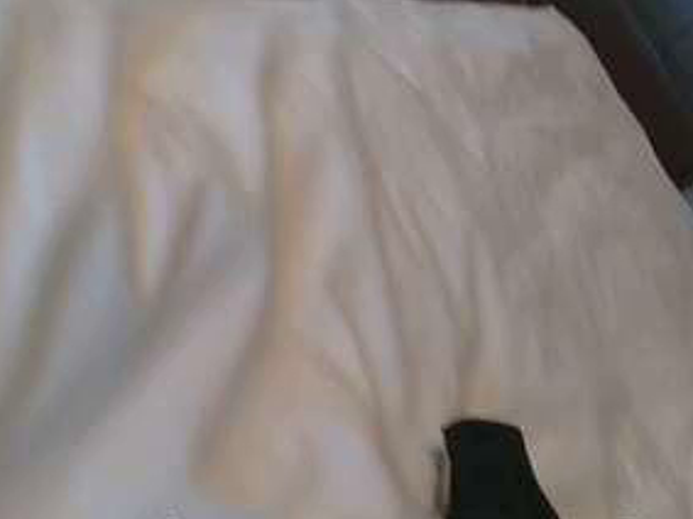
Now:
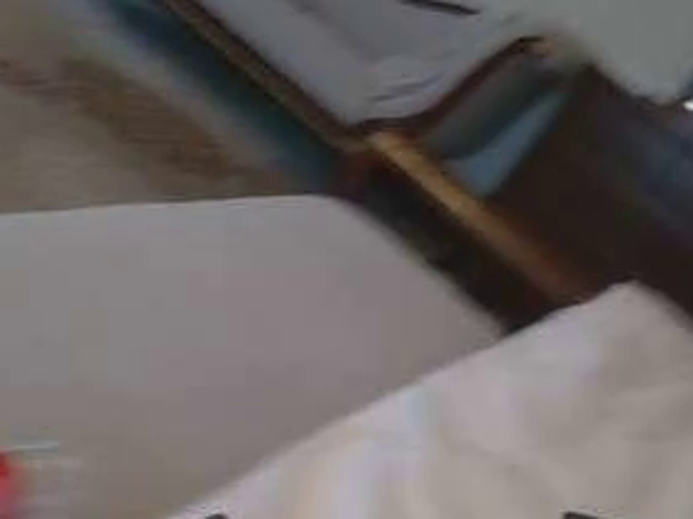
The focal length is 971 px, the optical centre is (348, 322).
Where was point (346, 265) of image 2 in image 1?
out of view
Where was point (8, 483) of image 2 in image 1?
out of view
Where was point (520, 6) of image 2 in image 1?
out of view
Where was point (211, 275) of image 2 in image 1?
out of view
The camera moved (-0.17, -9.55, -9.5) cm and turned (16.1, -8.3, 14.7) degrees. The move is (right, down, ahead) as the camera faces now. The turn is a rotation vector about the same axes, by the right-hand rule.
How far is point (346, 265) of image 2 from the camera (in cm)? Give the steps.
Match in image 1: out of view, so can't triangulate
Depth by eye ≈ 141.9 cm
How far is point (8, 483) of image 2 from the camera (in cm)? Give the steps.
Match in image 1: out of view, so can't triangulate
Depth by eye ≈ 54.5 cm
